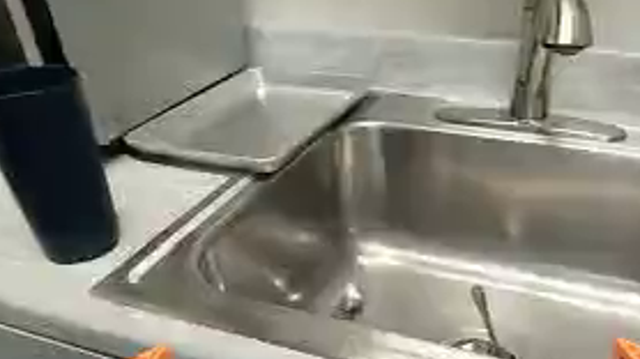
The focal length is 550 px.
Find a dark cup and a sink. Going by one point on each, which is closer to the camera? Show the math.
Dark cup: at (44, 162), depth ≈ 46.4 cm
Sink: at (553, 231), depth ≈ 77.5 cm
Compare the depths: 46.4 < 77.5
Closer to the camera: dark cup
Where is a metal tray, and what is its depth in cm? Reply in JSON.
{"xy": [245, 118], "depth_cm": 81.9}
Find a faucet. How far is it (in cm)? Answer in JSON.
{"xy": [549, 35], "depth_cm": 52.1}
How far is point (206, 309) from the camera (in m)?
0.471
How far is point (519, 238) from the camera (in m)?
0.797
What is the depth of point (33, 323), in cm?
48.9
